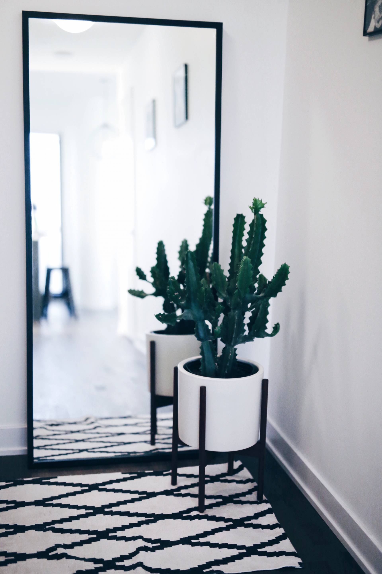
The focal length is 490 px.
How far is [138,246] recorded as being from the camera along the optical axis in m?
2.21

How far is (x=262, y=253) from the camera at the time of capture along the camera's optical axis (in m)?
1.75

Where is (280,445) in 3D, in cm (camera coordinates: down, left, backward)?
(67, -38, -208)

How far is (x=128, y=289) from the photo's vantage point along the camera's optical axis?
216 cm

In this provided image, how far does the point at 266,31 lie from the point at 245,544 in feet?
6.25

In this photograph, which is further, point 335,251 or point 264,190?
point 264,190

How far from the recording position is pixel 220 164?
2.06 m

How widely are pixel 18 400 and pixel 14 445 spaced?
0.65ft

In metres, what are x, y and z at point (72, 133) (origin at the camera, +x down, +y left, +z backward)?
(-0.65, 0.51, -2.09)

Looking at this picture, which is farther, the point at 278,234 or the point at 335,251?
the point at 278,234

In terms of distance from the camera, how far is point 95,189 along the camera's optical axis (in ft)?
7.09

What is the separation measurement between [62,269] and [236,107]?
1.01 metres

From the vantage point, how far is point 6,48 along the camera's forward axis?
6.08 feet

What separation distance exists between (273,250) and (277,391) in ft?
2.01

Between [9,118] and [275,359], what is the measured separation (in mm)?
1471

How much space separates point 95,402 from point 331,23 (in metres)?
1.78

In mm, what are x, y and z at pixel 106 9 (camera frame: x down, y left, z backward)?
(-1061, 322, -1880)

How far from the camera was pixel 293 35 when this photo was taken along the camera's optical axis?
1.94m

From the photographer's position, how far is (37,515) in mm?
1648

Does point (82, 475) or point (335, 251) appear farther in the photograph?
point (82, 475)

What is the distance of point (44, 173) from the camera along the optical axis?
1.99m
